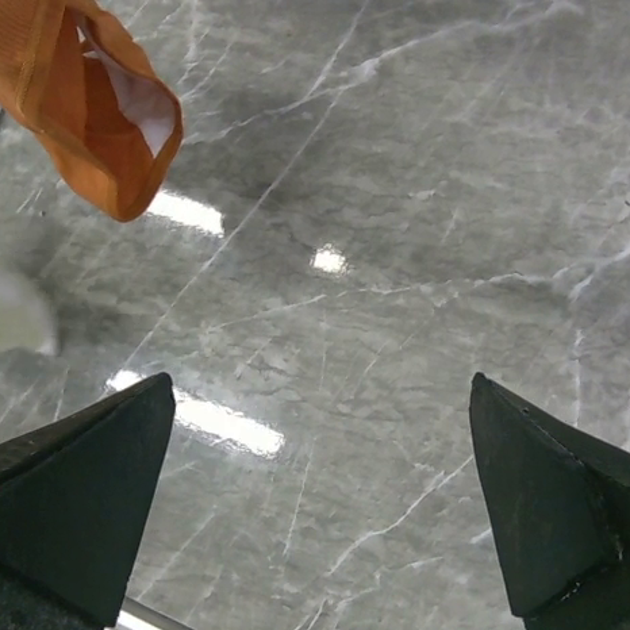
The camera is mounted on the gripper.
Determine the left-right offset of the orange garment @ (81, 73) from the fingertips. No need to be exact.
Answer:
0.13 meters left
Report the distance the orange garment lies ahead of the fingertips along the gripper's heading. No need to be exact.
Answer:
around 0.19 meters
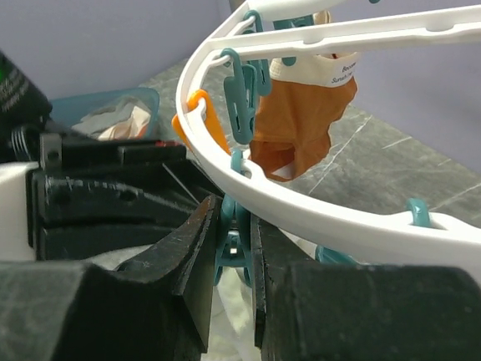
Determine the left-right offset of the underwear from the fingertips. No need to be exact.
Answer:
0.06 meters right
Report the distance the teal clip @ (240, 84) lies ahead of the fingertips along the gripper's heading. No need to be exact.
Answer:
around 0.09 meters
